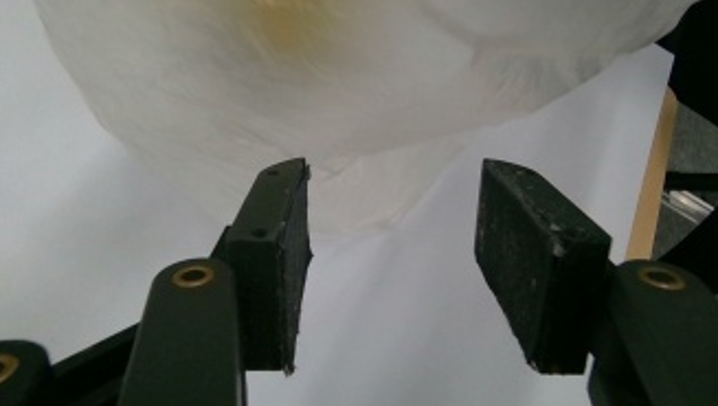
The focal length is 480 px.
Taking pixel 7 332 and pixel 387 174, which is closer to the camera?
pixel 7 332

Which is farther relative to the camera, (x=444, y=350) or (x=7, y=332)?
(x=444, y=350)

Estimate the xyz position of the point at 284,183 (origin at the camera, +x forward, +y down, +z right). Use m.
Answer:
(0.098, -0.004, -0.015)

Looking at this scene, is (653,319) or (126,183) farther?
(126,183)

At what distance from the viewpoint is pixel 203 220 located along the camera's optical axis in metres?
0.258

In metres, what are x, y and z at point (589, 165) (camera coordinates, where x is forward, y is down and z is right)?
(0.364, -0.029, 0.175)

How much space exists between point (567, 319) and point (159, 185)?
0.232 metres

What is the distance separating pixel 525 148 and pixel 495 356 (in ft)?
0.519

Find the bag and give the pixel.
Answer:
[343, 49]

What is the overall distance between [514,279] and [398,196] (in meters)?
0.211

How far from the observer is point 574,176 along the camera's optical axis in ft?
1.164

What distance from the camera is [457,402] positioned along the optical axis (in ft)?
0.841

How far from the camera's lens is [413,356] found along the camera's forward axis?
0.261m

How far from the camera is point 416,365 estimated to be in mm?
259

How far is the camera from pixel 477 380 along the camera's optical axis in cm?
26.5

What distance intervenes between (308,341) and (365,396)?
0.040 meters

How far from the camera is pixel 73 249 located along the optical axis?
0.766ft

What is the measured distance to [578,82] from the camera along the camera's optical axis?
39.3 centimetres
